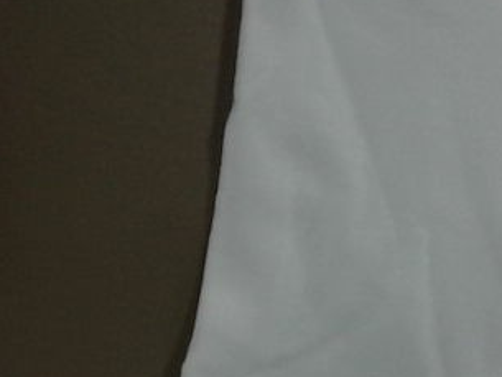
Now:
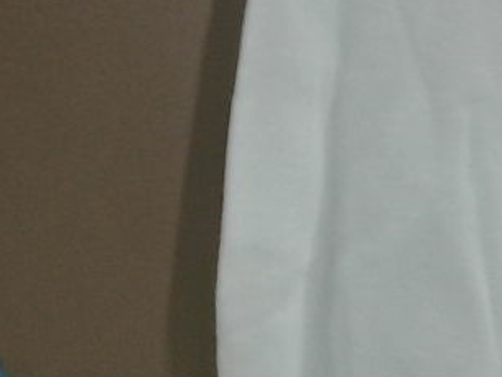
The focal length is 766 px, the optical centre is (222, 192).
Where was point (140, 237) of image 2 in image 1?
[154, 345]
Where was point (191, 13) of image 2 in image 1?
[196, 151]
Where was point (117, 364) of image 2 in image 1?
out of view
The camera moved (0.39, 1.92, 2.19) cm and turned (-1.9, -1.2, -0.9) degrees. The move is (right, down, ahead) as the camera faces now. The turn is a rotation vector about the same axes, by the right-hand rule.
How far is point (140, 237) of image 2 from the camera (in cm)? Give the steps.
Same point in image 1: (154, 345)
Lens distortion: small
Corrected for the turn = (154, 345) rotated by (1.9, 1.2, 0.9) degrees = (168, 318)
Parallax in y = 318 - 237 = 81 px
Pixels from centre = 318 - 192 = 126 px
Depth = (focal length * move down - pixels from centre * move ahead) / parallax = (766 * 1.92 - 126 * 2.19) / 81 = (1470.72 - 275.94) / 81 = 1194.78 / 81 = 14.8 cm
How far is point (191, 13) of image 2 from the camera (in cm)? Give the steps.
Same point in image 1: (196, 151)
Lens distortion: small
Corrected for the turn = (196, 151) rotated by (1.9, 1.2, 0.9) degrees = (213, 125)
Parallax in y = 125 - 13 = 112 px
Pixels from centre = 125 - 192 = -67 px
Depth = (focal length * move down - pixels from centre * move ahead) / parallax = (766 * 1.92 - (-67) * 2.19) / 112 = (1470.72 - (-146.73)) / 112 = 1617.45 / 112 = 14.4 cm
